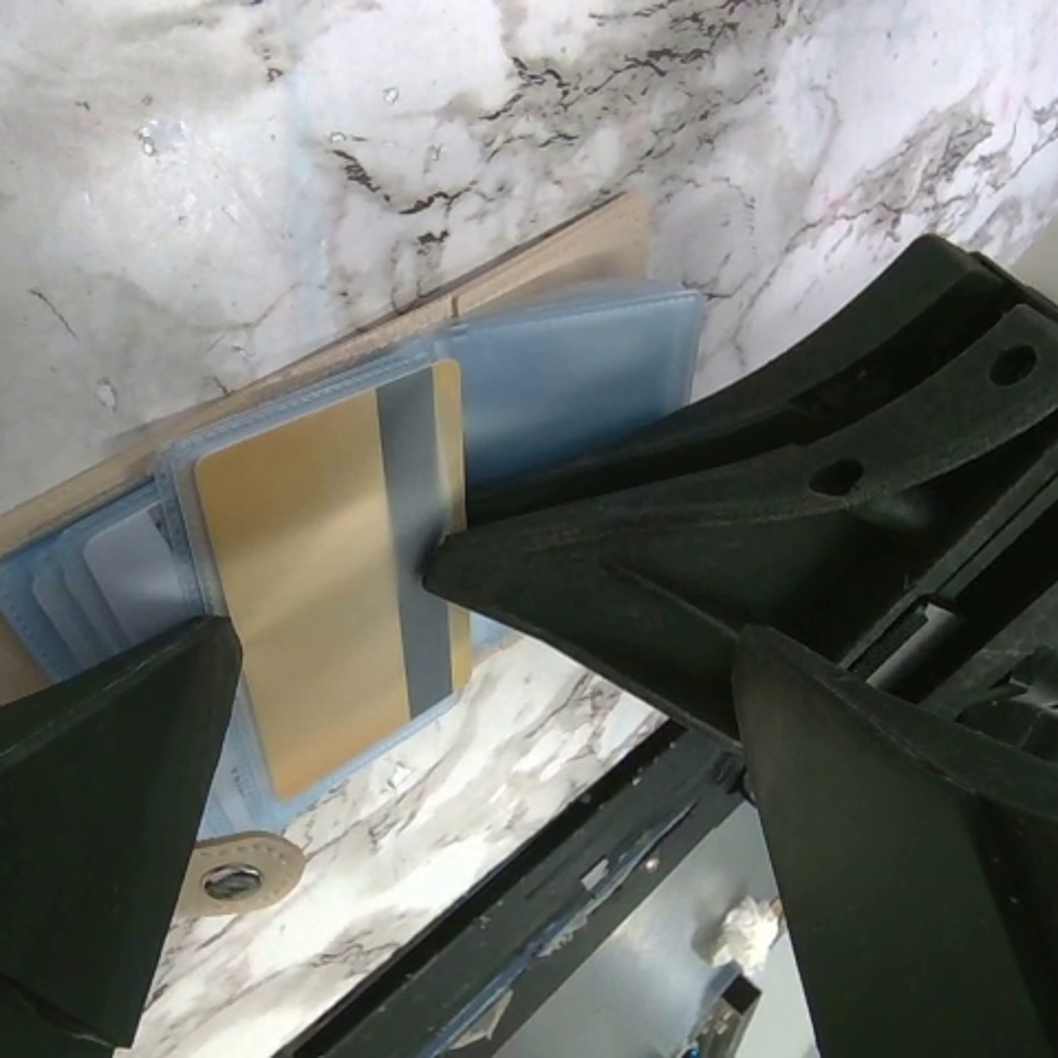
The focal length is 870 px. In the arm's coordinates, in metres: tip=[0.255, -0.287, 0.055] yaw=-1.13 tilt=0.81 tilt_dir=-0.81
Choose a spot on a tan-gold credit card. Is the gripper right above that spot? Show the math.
Tan-gold credit card: pixel (325, 508)
Going straight down, the gripper lands at: (365, 570)
Offset right in the image ~ -0.006 m
Offset up in the image ~ 0.017 m
Image right, in the arm's axes = (cos(yaw), sin(yaw)) = (cos(-1.13), sin(-1.13)) = (0.427, -0.904)
Image up, in the arm's axes = (-sin(yaw), cos(yaw)) = (0.904, 0.427)
Move = offset right * image right + offset up * image up = -0.006 * (0.427, -0.904) + 0.017 * (0.904, 0.427) = (0.013, 0.013) m
New position = tip + move = (0.255, -0.287) + (0.013, 0.013) = (0.268, -0.274) m
Length of the move = sqrt(0.013**2 + 0.013**2) = 0.018 m
Lined up (within 0.02 m)? 0.018 < 0.02, so yes
